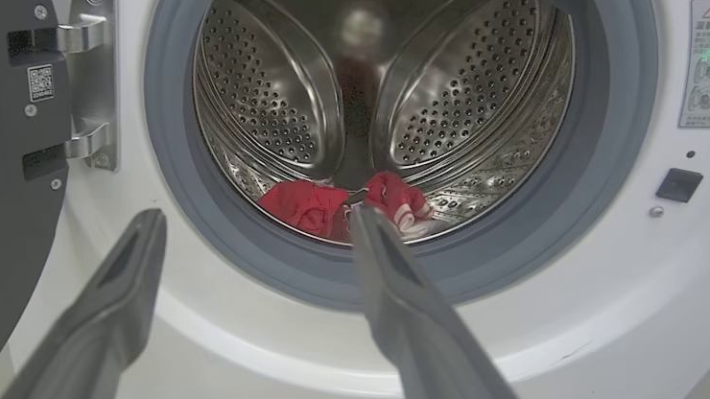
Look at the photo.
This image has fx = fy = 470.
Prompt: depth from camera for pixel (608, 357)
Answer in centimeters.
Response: 41.1cm

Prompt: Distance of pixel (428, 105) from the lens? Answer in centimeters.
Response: 73.3cm

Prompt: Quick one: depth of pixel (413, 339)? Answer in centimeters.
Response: 8.0cm

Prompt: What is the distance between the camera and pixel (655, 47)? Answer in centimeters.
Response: 31.5cm

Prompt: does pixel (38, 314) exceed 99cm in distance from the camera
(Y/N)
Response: N

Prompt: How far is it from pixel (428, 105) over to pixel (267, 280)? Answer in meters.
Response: 0.431m

